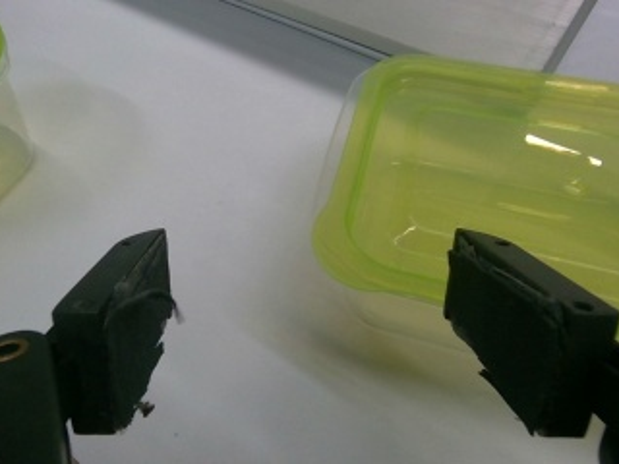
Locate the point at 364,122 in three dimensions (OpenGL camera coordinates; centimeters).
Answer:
(1.9, 3.8, -15.0)

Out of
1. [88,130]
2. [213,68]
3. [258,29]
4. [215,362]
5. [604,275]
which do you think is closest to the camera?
[215,362]

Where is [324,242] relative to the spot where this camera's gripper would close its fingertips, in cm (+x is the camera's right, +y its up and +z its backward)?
(0.5, 0.3, -1.5)

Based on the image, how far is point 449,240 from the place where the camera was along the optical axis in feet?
0.625

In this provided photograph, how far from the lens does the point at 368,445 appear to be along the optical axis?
0.144m

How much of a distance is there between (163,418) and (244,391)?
0.030 meters

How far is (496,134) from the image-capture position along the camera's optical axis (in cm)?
21.4

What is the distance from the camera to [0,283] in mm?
168

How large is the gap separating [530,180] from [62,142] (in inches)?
9.32

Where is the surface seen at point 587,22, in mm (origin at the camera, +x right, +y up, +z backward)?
(176, 134, -283)

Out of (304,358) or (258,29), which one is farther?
(258,29)

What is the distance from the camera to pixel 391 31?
0.249 metres

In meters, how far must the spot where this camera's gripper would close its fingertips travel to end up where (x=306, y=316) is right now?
0.062

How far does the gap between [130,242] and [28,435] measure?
4.5 centimetres

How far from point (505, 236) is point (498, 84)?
2.55 inches

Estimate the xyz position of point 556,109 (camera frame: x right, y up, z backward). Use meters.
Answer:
(0.098, 0.049, -0.176)

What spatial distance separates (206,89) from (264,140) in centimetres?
5.4

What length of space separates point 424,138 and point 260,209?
89 mm

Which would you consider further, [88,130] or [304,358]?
[88,130]

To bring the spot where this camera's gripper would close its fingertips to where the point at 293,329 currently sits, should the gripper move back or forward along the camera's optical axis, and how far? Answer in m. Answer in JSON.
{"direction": "forward", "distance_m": 0.052}

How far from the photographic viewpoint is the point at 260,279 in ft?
0.577

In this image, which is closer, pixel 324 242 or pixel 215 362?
pixel 324 242

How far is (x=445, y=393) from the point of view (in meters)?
0.155

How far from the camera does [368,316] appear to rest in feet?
0.554

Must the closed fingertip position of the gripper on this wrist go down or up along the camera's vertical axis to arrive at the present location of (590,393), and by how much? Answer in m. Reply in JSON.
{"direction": "down", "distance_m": 0.020}

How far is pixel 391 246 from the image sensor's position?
0.187 meters

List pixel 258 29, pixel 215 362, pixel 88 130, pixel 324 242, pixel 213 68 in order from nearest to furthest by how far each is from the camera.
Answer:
1. pixel 324 242
2. pixel 215 362
3. pixel 88 130
4. pixel 213 68
5. pixel 258 29
